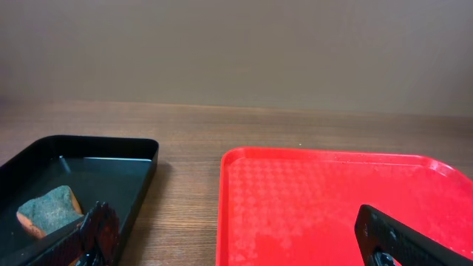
estimated depth of the sponge at pixel (48, 209):
25 centimeters
estimated depth of the tray at pixel (111, 159):
39 centimeters
fingertip-to-tray at pixel (111, 159) lateral offset:
Left by 20 centimeters
